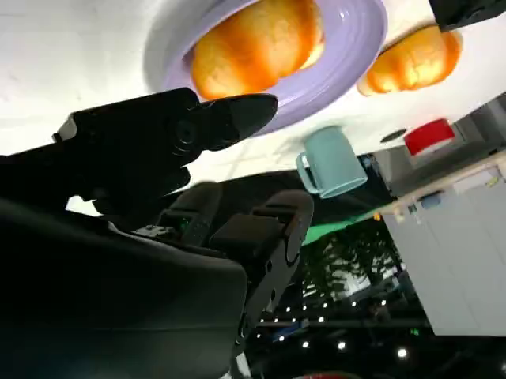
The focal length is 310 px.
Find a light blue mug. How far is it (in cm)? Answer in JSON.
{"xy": [332, 162], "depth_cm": 46.3}
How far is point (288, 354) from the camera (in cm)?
482.7
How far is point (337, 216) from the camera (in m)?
0.984
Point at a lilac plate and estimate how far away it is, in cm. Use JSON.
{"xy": [356, 47], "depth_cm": 27.8}
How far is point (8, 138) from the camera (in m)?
0.256
